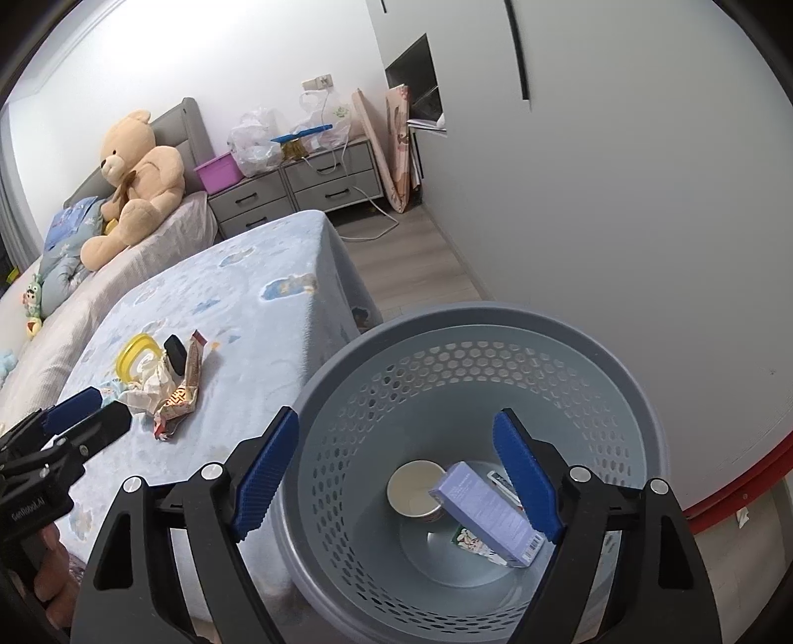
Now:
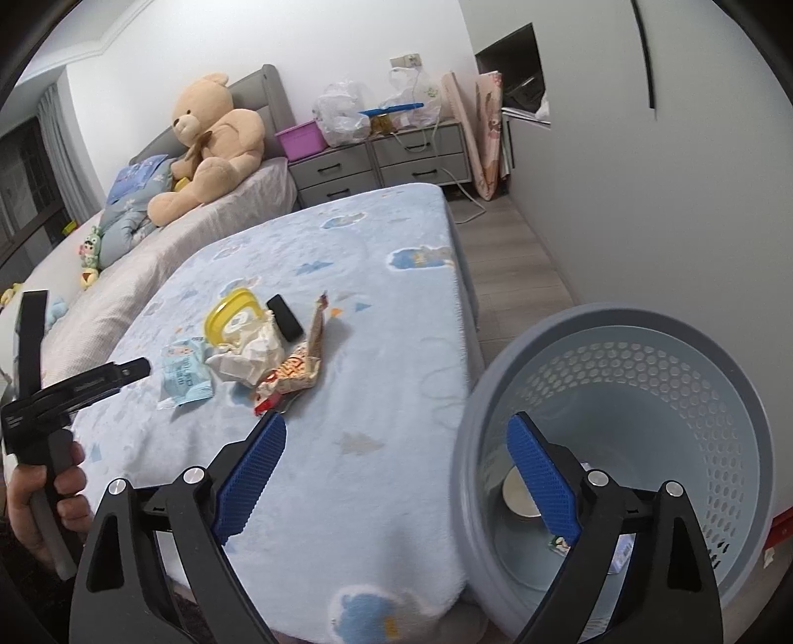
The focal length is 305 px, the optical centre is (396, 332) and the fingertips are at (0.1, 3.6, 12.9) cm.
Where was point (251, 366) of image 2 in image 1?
[149, 399]
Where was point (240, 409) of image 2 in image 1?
[147, 435]
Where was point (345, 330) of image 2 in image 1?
[219, 361]
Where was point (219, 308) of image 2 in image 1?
[125, 352]
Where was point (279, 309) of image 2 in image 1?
[172, 348]
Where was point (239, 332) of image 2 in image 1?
[141, 371]
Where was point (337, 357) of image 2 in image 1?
[211, 385]
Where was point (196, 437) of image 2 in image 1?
[119, 462]
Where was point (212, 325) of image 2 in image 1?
[121, 367]
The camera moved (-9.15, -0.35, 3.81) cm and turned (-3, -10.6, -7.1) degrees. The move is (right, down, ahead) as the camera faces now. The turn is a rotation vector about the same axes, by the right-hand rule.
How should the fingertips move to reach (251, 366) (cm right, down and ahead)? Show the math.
Match in image 1: (149, 399)
Lens distortion: too large to triangulate
Estimated depth ≈ 24.6 cm
Right of the camera ≈ -12.8 cm
Down from the camera ≈ 3.0 cm
Offset = (right, down, depth) - fingertips = (-12.8, 3.0, 24.6) - (0.1, 3.6, 12.9) = (-12.9, -0.6, 11.7) cm
Between the fingers? no
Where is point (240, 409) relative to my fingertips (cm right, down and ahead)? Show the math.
Match in image 1: (147, 435)
Lens distortion: too large to triangulate
Estimated depth ≈ 24.9 cm
Right of the camera ≈ -14.5 cm
Down from the camera ≈ 7.1 cm
Offset = (right, down, depth) - fingertips = (-14.5, 7.1, 24.9) - (0.1, 3.6, 12.9) = (-14.6, 3.5, 12.0) cm
Between the fingers? no
